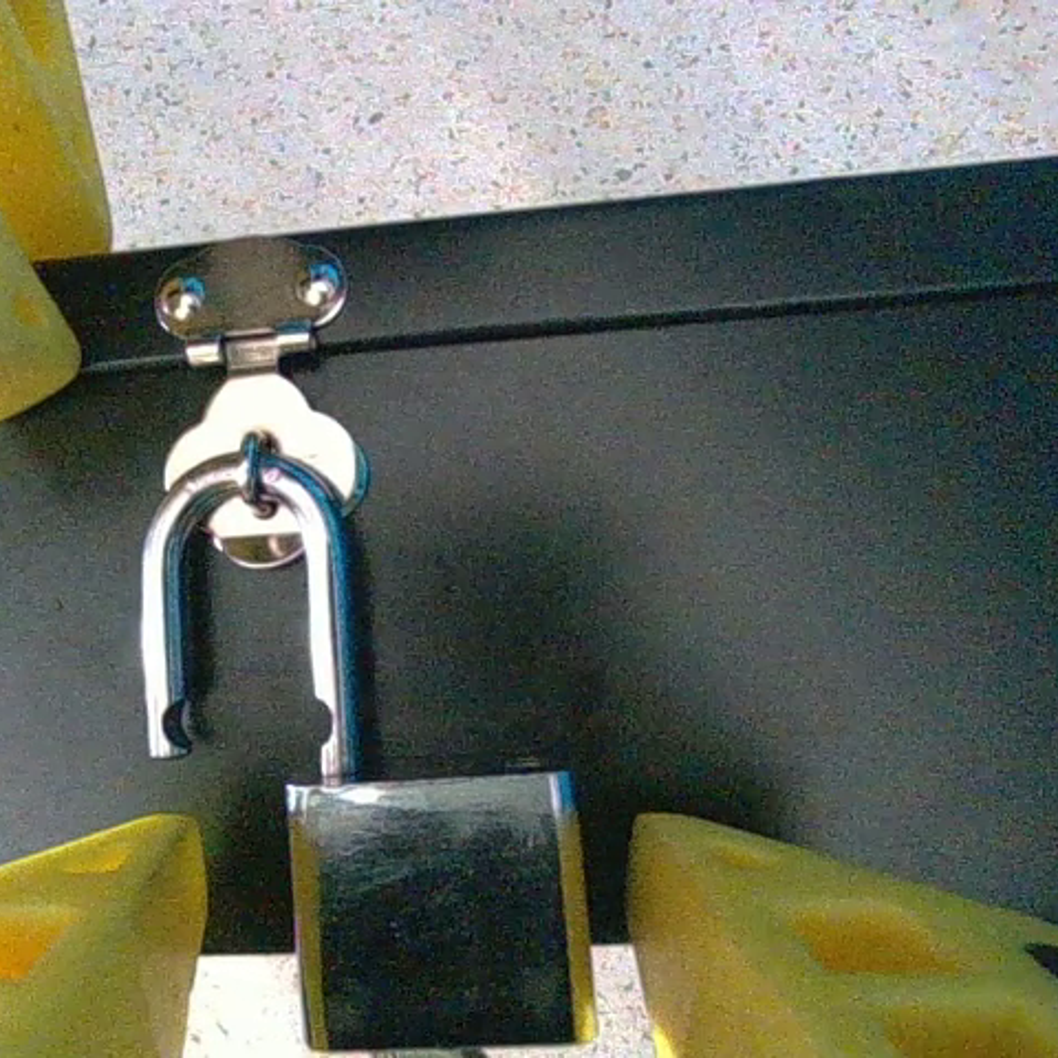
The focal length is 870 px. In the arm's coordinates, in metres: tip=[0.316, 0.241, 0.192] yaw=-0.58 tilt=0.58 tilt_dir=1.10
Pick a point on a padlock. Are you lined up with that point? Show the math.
Padlock: pixel (441, 904)
Where the gripper would land: (415, 858)
Gap right in the image ≈ 0.003 m
Gap up in the image ≈ -0.003 m
Image right, in the arm's axes = (cos(yaw), sin(yaw)) = (cos(-0.58), sin(-0.58)) = (0.836, -0.548)
Image up, in the arm's axes = (-sin(yaw), cos(yaw)) = (0.548, 0.836)
Move = gap right × image right + gap up × image up = 0.003 × (0.836, -0.548) + (-0.003) × (0.548, 0.836) = (0.001, -0.004) m
Goal = tip + move = (0.316, 0.241) + (0.001, -0.004) = (0.317, 0.237) m
Length of the move = √(0.001² + (-0.004)²) = 0.004 m
Lined up (within 0.02 m)? 0.004 < 0.02, so yes
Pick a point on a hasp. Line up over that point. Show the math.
Hasp: pixel (250, 298)
Where the gripper would land: (415, 858)
Gap right in the image ≈ -0.018 m
Gap up in the image ≈ 0.062 m
Image right, in the arm's axes = (cos(yaw), sin(yaw)) = (cos(-0.58), sin(-0.58)) = (0.836, -0.548)
Image up, in the arm's axes = (-sin(yaw), cos(yaw)) = (0.548, 0.836)
Move = gap right × image right + gap up × image up = -0.018 × (0.836, -0.548) + 0.062 × (0.548, 0.836) = (0.019, 0.062) m
Goal = tip + move = (0.316, 0.241) + (0.019, 0.062) = (0.335, 0.303) m
Length of the move = √(0.019² + 0.062²) = 0.065 m
Lined up already (within 0.02 m)? 0.065 ≥ 0.02, so no
